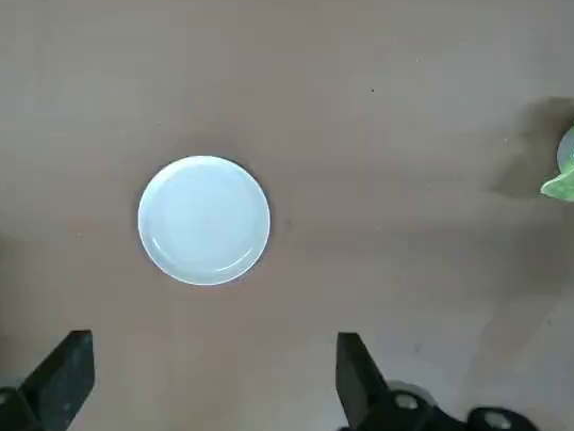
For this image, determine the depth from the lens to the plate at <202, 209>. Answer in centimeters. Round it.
Around 58 centimeters.

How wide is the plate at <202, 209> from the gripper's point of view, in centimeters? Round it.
Around 18 centimeters.

